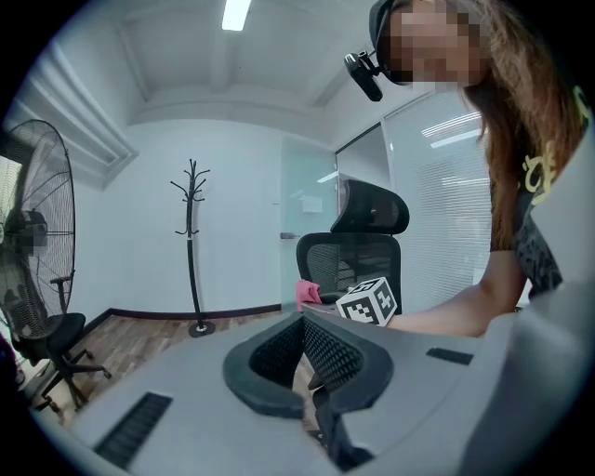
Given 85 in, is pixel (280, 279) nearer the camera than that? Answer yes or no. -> yes
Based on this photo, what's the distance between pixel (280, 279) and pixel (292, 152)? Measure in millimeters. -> ~1690 mm
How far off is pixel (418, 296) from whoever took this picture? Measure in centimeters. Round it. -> ~97 cm
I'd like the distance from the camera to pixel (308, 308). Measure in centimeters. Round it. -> ~30 cm
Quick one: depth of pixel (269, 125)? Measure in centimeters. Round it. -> ~160 cm
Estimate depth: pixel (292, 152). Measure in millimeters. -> ~1709 mm
